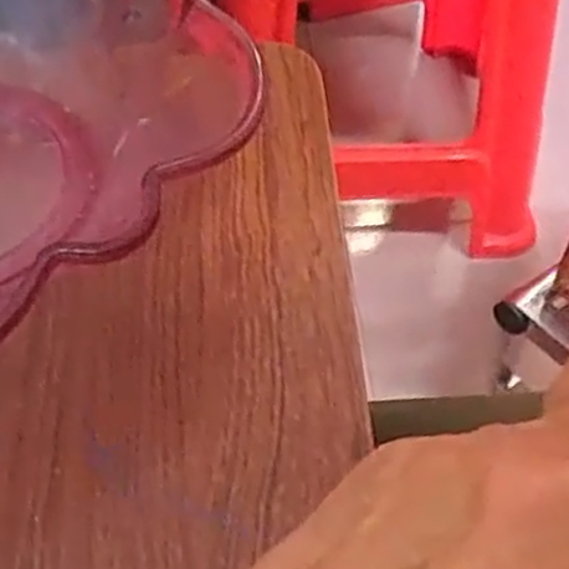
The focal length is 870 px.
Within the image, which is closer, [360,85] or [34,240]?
[34,240]

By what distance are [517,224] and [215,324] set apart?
77.1 cm

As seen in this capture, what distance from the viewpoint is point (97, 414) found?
0.940 feet

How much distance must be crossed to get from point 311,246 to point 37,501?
0.460 ft

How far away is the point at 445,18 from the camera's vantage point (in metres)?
1.281

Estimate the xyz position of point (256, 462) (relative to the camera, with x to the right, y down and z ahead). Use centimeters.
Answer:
(-0.9, 5.7, 28.1)

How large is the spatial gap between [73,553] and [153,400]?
0.185ft

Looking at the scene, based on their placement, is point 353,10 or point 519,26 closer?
point 519,26

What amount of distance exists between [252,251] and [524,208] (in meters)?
0.746

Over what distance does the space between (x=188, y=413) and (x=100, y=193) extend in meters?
0.098

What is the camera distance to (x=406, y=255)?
1049 mm

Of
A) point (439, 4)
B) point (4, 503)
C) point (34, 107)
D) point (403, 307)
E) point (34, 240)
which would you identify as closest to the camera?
point (4, 503)

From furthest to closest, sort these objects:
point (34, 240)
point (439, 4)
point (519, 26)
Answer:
point (439, 4) → point (519, 26) → point (34, 240)

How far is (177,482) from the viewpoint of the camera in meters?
0.275

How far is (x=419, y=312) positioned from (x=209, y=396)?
0.726 m

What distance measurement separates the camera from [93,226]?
32.5cm

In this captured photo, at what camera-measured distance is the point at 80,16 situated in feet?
1.287

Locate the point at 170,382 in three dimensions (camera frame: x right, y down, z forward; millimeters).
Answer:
(-39, 33, 297)

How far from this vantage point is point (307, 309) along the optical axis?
0.322 metres

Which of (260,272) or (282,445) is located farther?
(260,272)

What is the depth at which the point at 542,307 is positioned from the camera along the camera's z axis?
29.45 inches

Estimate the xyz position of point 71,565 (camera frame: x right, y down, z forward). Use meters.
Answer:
(-0.063, 0.083, 0.256)

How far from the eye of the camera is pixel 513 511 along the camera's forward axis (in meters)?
0.149
